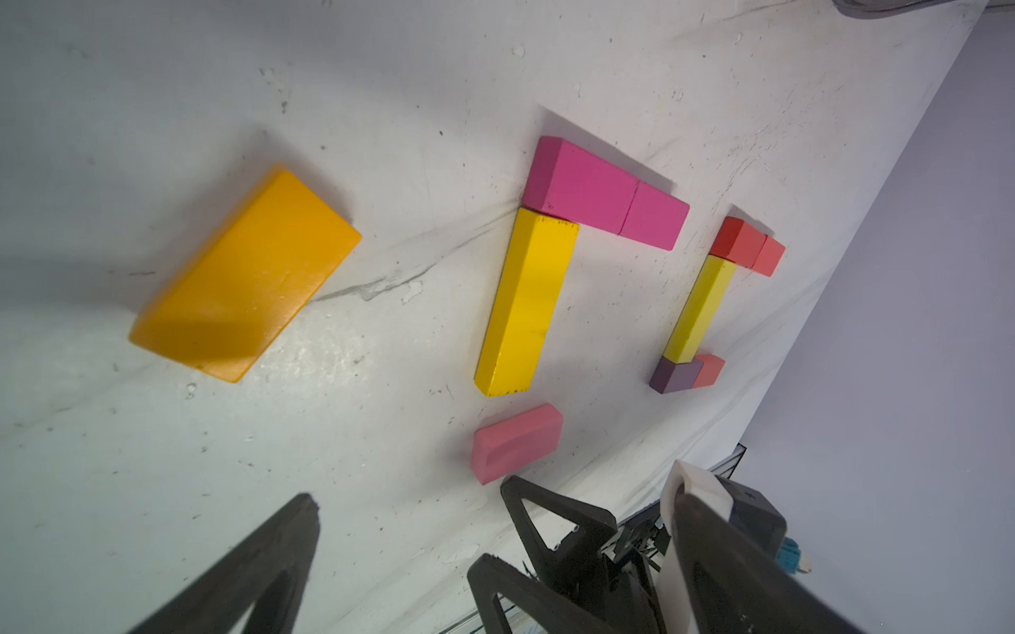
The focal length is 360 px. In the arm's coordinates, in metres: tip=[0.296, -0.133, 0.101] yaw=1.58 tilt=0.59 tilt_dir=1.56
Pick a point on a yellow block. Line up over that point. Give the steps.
Yellow block: pixel (258, 269)
Spot straight below the gripper: (393, 357)
Offset right in the picture ≈ -0.038 m
Offset up in the picture ≈ 0.051 m
Picture right, in the arm's axes = (cos(yaw), sin(yaw)) = (cos(1.58), sin(1.58)) = (-0.009, 1.000)
Picture up, in the arm's axes = (-sin(yaw), cos(yaw)) = (-1.000, -0.009)
Move = offset right × picture right + offset up × picture up = -0.038 × (-0.009, 1.000) + 0.051 × (-1.000, -0.009) = (-0.051, -0.038) m
Goal = tip + move = (0.296, -0.133) + (-0.051, -0.038) = (0.245, -0.171) m
Length of the move = √((-0.051)² + (-0.038)²) = 0.064 m
Lined up to begin with (within 0.02 m)? 0.064 ≥ 0.02, so no
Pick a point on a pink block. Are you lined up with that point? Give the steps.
Pink block: pixel (516, 441)
Spot straight below the gripper: (393, 357)
Offset right in the picture ≈ 0.061 m
Offset up in the picture ≈ -0.075 m
Picture right, in the arm's axes = (cos(yaw), sin(yaw)) = (cos(1.58), sin(1.58)) = (-0.009, 1.000)
Picture up, in the arm's axes = (-sin(yaw), cos(yaw)) = (-1.000, -0.009)
Move = offset right × picture right + offset up × picture up = 0.061 × (-0.009, 1.000) + (-0.075) × (-1.000, -0.009) = (0.074, 0.062) m
Goal = tip + move = (0.296, -0.133) + (0.074, 0.062) = (0.370, -0.071) m
Length of the move = √(0.074² + 0.062²) = 0.097 m
Lined up (within 0.02 m)? 0.097 ≥ 0.02, so no
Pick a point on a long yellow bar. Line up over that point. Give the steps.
Long yellow bar: pixel (717, 271)
Spot straight below the gripper: (393, 357)
Offset right in the picture ≈ 0.257 m
Offset up in the picture ≈ -0.016 m (measured parallel to the ground, though from here the point appears above the landing spot)
Picture right, in the arm's axes = (cos(yaw), sin(yaw)) = (cos(1.58), sin(1.58)) = (-0.009, 1.000)
Picture up, in the arm's axes = (-sin(yaw), cos(yaw)) = (-1.000, -0.009)
Move = offset right × picture right + offset up × picture up = 0.257 × (-0.009, 1.000) + (-0.016) × (-1.000, -0.009) = (0.014, 0.257) m
Goal = tip + move = (0.296, -0.133) + (0.014, 0.257) = (0.310, 0.124) m
Length of the move = √(0.014² + 0.257²) = 0.257 m
Lined up to begin with (within 0.02 m)? 0.257 ≥ 0.02, so no
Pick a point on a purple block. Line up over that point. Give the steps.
Purple block: pixel (674, 377)
Spot straight below the gripper: (393, 357)
Offset right in the picture ≈ 0.235 m
Offset up in the picture ≈ -0.105 m
Picture right, in the arm's axes = (cos(yaw), sin(yaw)) = (cos(1.58), sin(1.58)) = (-0.009, 1.000)
Picture up, in the arm's axes = (-sin(yaw), cos(yaw)) = (-1.000, -0.009)
Move = offset right × picture right + offset up × picture up = 0.235 × (-0.009, 1.000) + (-0.105) × (-1.000, -0.009) = (0.103, 0.236) m
Goal = tip + move = (0.296, -0.133) + (0.103, 0.236) = (0.399, 0.103) m
Length of the move = √(0.103² + 0.236²) = 0.257 m
Lined up to begin with (within 0.02 m)? 0.257 ≥ 0.02, so no
